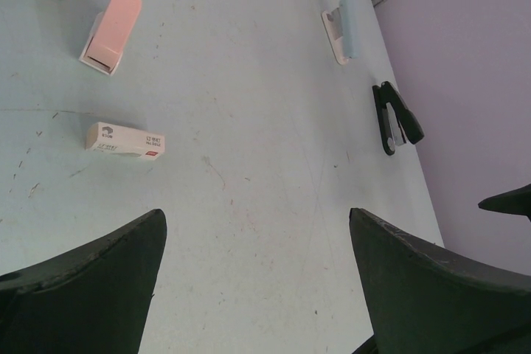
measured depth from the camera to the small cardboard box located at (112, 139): 23.9 cm
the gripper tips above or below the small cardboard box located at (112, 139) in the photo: below
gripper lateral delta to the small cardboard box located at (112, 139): left by 11.0 cm
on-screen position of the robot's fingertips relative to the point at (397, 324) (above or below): above
